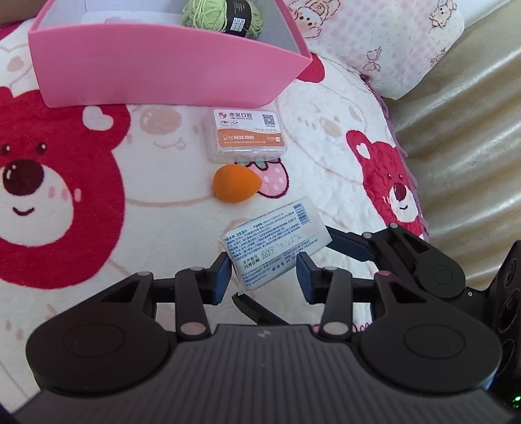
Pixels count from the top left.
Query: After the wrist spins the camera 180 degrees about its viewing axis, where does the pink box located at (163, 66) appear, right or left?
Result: right
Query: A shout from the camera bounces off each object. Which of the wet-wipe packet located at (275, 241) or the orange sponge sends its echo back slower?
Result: the orange sponge
